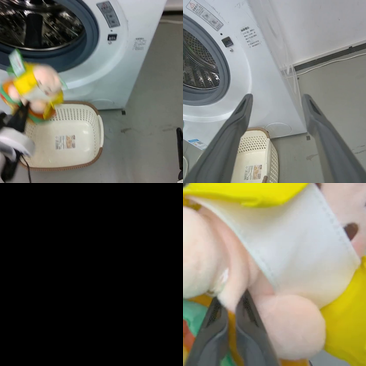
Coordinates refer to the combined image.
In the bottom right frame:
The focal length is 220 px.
Camera distance of the plush laundry at (266, 239), in inches? Roughly is fine. Leave out the unit.
4
Depth reading at the surface at (274, 270), in inches? Roughly is fine. Leave out the unit.
4
camera to the surface at (242, 193) longer than camera to the surface at (294, 295)? Return a boolean.
False
Less than 8 inches from the camera: is that where the surface at (310, 287) is? Return a boolean.
True
How far is the surface at (316, 238) from me, looking through this camera, in inches? Roughly is fine. Leave out the unit.
4
How far away from the viewer does the surface at (234, 223) sit, in inches? Roughly is fine. Leave out the unit.
4
What is the depth value of the surface at (230, 269), in inches? Roughly is fine. Leave out the unit.
4
